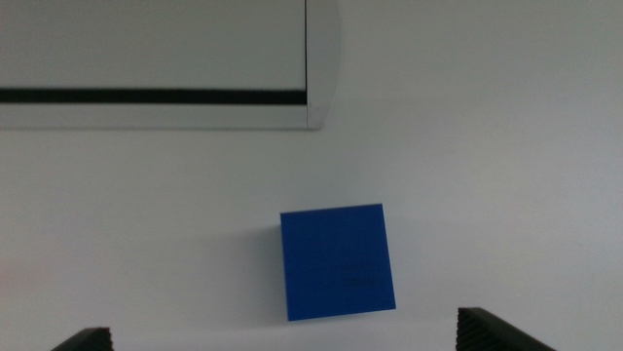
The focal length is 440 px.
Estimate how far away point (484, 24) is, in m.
0.263
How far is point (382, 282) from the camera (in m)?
0.195
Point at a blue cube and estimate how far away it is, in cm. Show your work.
Pixel: (336, 253)
Opposite edges: (330, 208), (342, 314)
Size in pixels = sqrt((342 - 330)^2 + (314 - 208)^2) = 107 px
Physical size: about 4.6 cm
Distance from the camera = focal length * physical size / size in pixels = 440 * 4.6 / 107 = 18.9 cm
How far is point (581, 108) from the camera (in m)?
0.255
